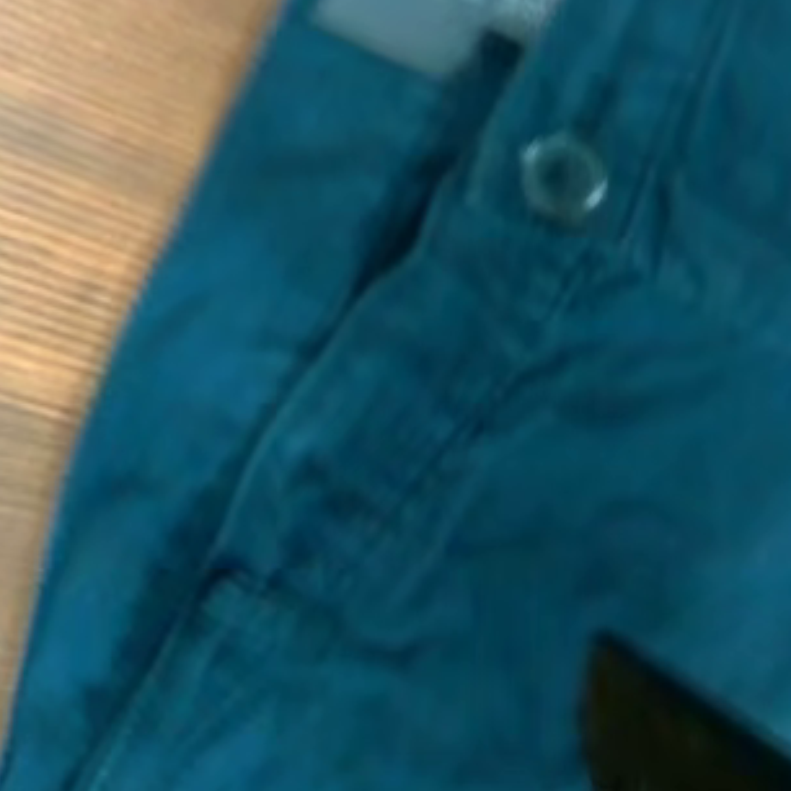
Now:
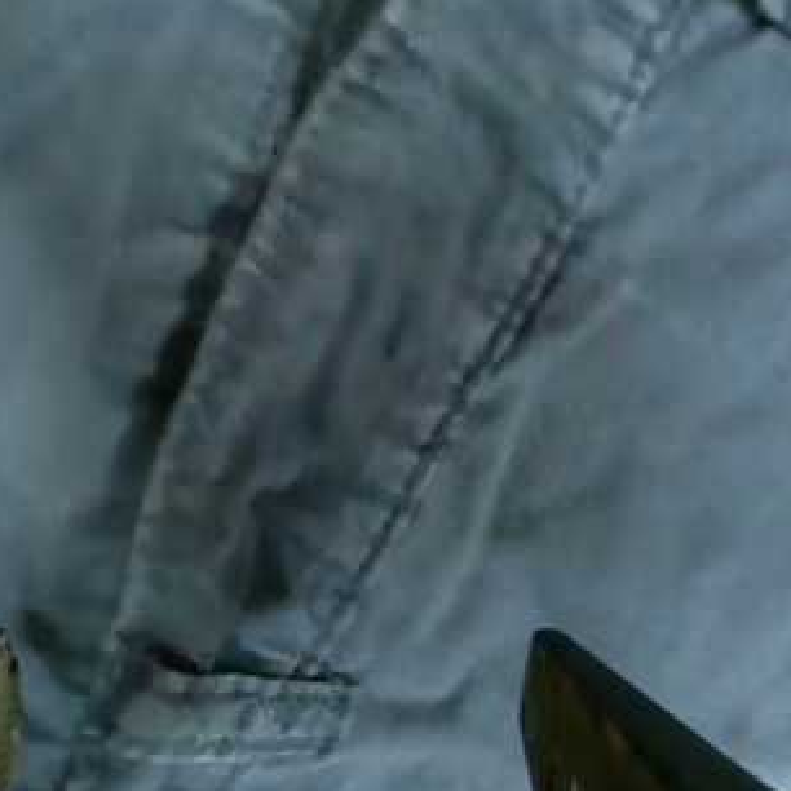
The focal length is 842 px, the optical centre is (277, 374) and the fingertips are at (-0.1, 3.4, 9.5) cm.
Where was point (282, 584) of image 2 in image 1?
[308, 554]
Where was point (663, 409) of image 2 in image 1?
[571, 493]
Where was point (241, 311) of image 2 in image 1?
[304, 398]
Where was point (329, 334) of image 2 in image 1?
[355, 417]
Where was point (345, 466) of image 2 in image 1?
[357, 494]
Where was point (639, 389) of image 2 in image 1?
[556, 478]
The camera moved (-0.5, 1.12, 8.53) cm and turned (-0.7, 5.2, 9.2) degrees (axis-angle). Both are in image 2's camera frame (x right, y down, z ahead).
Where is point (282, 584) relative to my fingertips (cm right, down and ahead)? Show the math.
In image 1: (308, 554)
Lens distortion: small
With the camera's turn undone = (308, 554) rotated by (0.7, -5.2, -9.2) degrees = (259, 542)
Shift in y = 542 - 584 = -42 px
Pixels from centre = 542 - 374 = 168 px
Depth = (focal length * move down - pixels from centre * move ahead) / shift = (842 * 1.12 - 168 * 8.53) / (-42) = (943.04 - 1433.04) / (-42) = -490 / (-42) = 11.7 cm
Right of the camera = (x - centre x) * depth / focal length = (282 - 277) * 11.7 / 842 = 0.1 cm
Down from the camera = (y - centre y) * depth / focal length = (584 - 374) * 11.7 / 842 = 2.9 cm
From the fingertips = (right, down, depth) - fingertips = (0.1, 2.9, 11.7) - (-0.1, 3.4, 9.5) = (0.2, -0.5, 2.2) cm
Would closing now pinch that exact spot? no
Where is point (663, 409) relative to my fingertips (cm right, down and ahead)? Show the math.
In image 1: (571, 493)
Lens distortion: small
With the camera's turn undone = (571, 493) rotated by (0.7, -5.2, -9.2) degrees = (501, 438)
Shift in x = 501 - 663 = -162 px
Pixels from centre = 501 - 277 = 224 px
Depth = (focal length * move right - pixels from centre * move ahead) / shift = (842 * (-0.5) - 224 * 8.53) / (-162) = (-421 - 1910.72) / (-162) = -2331.72 / (-162) = 14.4 cm
Right of the camera = (x - centre x) * depth / focal length = (663 - 277) * 14.4 / 842 = 6.6 cm
Down from the camera = (y - centre y) * depth / focal length = (409 - 374) * 14.4 / 842 = 0.6 cm
From the fingertips = (right, down, depth) - fingertips = (6.6, 0.6, 14.4) - (-0.1, 3.4, 9.5) = (6.7, -2.8, 4.9) cm
Would closing now pinch that exact spot? no
